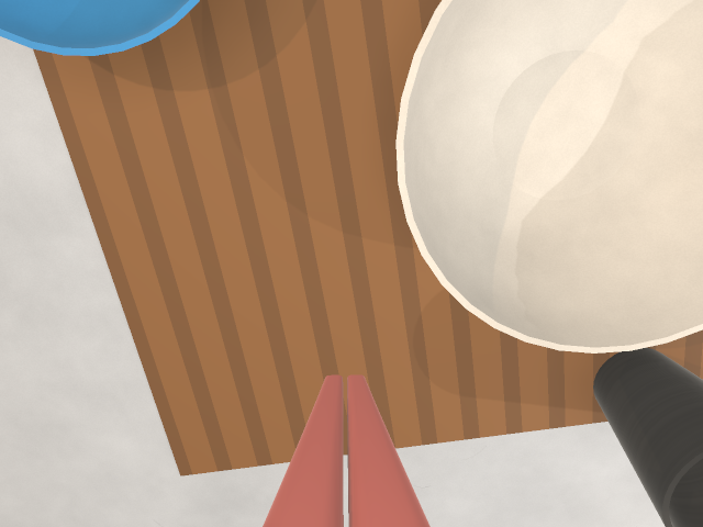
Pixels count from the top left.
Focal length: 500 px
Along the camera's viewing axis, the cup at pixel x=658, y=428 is 9.7 inches out.
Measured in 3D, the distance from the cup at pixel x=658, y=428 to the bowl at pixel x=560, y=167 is 5.5 inches.
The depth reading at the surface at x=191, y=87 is 10.1 inches.
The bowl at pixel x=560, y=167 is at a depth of 10.5 inches.
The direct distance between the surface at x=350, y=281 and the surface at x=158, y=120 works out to 5.3 inches.
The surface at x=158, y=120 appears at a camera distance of 10.4 inches.
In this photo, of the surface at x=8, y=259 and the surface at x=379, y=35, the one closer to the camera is the surface at x=379, y=35.
